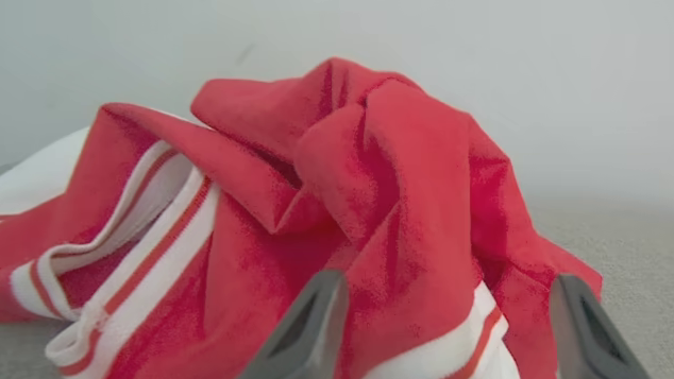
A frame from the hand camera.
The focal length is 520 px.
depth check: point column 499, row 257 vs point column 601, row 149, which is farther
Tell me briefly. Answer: Point column 601, row 149, it's more distant.
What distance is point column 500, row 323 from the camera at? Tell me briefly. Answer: Approximately 13.4cm.
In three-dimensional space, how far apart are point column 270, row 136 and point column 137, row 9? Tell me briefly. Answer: Just about 26.4cm.
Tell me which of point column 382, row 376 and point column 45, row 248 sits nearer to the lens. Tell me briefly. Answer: It's point column 382, row 376.
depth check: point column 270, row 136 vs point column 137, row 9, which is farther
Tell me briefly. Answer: Point column 137, row 9 is the farther one.
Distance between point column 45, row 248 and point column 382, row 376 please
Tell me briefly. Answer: Around 13.0cm.
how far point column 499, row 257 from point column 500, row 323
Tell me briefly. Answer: ~2.1cm
